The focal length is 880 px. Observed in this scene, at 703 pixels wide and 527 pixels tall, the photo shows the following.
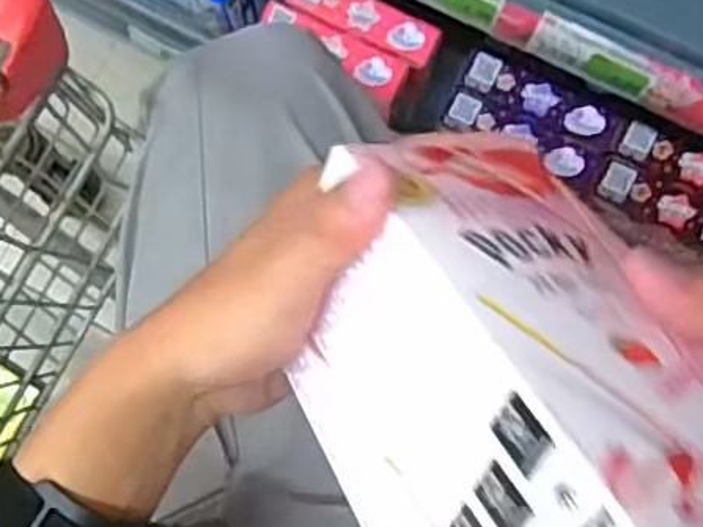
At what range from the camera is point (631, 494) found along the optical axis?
19.3cm

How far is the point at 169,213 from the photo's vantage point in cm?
45.5

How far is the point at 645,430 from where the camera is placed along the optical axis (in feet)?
0.688

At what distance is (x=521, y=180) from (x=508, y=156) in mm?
17

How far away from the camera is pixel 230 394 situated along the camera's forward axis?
312mm

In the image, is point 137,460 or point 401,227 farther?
point 137,460

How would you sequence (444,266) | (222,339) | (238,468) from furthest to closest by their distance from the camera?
(238,468) > (222,339) > (444,266)

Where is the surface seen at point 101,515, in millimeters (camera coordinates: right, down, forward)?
(-91, 92, 303)

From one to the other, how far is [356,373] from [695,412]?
0.101m

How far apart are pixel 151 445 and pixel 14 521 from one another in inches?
2.17

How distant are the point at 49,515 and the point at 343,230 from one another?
0.477ft

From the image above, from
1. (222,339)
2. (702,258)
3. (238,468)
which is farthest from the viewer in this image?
(702,258)

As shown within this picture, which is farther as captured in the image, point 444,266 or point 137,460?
point 137,460

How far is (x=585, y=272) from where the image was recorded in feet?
0.841

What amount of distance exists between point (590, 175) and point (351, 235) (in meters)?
0.526

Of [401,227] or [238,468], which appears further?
[238,468]

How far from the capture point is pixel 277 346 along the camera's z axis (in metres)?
0.293

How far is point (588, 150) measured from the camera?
0.747 meters

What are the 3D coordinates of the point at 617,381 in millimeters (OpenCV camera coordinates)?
(64, 30, 222)

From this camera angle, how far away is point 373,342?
0.900 feet

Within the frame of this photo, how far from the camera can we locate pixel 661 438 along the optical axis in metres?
0.209

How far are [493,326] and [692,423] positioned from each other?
5.2 centimetres

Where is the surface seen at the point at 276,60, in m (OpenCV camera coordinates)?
(-0.041, -0.103, 0.464)
